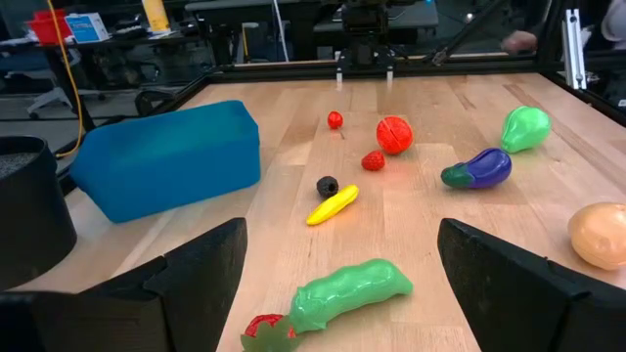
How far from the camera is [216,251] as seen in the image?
0.266ft

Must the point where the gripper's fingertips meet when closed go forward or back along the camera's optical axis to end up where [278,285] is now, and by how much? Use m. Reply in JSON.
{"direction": "forward", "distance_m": 0.140}

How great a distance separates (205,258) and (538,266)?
0.253ft

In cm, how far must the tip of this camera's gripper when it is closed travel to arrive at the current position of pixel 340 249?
17.1

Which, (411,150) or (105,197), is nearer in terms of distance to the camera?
(105,197)

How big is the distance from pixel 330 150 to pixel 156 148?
0.23 metres

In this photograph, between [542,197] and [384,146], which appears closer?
[542,197]

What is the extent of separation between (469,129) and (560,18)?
0.34m

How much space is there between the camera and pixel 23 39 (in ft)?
6.70

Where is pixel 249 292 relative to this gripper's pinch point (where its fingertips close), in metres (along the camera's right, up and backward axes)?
(-0.061, -0.069, -0.135)

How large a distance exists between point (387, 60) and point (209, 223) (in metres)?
0.53

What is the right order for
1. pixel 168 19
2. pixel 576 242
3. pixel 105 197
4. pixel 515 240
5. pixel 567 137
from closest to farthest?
pixel 576 242 < pixel 515 240 < pixel 105 197 < pixel 567 137 < pixel 168 19

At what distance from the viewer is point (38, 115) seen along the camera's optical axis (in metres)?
3.21

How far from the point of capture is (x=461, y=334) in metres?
0.20

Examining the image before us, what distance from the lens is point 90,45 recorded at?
1.86 m

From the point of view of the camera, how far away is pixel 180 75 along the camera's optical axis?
11.337 ft

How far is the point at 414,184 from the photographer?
1.140 ft

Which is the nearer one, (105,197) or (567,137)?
(105,197)

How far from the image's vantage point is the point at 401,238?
28.2cm

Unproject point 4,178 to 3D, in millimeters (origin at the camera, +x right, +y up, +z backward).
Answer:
(-228, 1, -230)

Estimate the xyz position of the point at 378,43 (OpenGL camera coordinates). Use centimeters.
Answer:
(13.1, 28.6, -66.4)

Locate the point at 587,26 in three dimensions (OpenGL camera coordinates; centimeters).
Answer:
(49.4, 27.7, -57.0)

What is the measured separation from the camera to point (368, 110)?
531mm

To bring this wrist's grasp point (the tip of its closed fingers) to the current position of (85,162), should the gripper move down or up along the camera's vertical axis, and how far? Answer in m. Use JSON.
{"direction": "up", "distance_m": 0.035}

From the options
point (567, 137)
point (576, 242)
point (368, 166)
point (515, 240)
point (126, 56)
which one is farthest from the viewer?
point (126, 56)

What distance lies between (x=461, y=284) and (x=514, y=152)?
0.35 m

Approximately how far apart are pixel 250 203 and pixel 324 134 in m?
0.18
